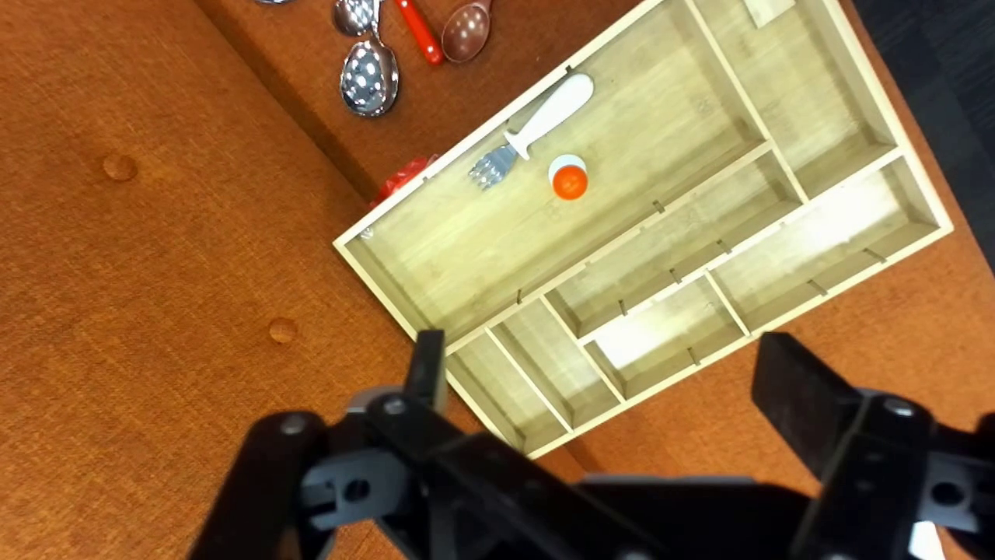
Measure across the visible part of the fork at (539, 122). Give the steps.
Physical span ≈ 13.6 cm
Opposite edges: (478, 184), (588, 75)
Span in the image = sqrt((588 - 478)^2 + (184 - 75)^2) = 155 px
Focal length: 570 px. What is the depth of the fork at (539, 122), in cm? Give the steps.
Depth = focal length * physical span / span in the image = 570 * 13.6 / 155 = 50.0 cm
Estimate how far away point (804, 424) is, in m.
0.136
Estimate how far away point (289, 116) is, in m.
0.650
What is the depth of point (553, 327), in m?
0.585
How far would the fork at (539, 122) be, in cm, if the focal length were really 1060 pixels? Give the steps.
Depth = focal length * physical span / span in the image = 1060 * 13.6 / 155 = 93.0 cm
